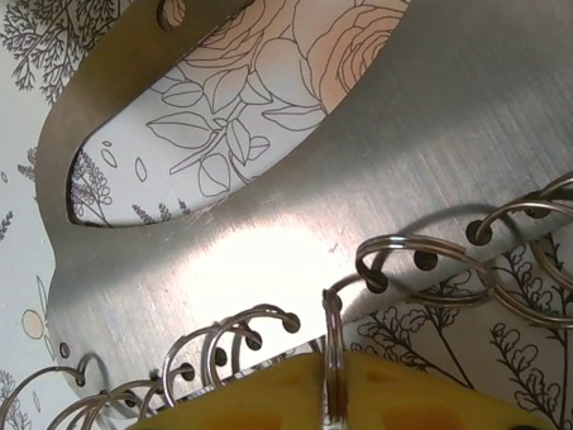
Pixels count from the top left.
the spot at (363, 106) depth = 9.1 centimeters
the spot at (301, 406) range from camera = 7.2 centimeters
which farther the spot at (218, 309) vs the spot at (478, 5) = The spot at (218, 309)
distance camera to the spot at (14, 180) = 13.8 centimeters
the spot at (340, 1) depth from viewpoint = 9.0 centimeters
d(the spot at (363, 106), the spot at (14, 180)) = 10.1 centimeters
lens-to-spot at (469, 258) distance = 8.2 centimeters
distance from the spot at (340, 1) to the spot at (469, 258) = 5.3 centimeters
